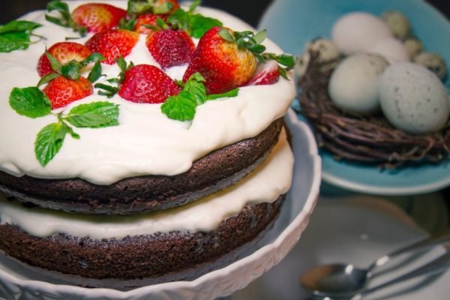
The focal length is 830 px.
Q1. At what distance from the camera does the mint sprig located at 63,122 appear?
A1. 46.2 cm

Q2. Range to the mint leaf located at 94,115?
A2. 46.5 cm

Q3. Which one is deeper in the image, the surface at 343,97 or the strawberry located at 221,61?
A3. the surface at 343,97

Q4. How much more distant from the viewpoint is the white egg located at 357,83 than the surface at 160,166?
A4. 25.4 cm

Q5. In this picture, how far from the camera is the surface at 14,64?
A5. 51.4 cm

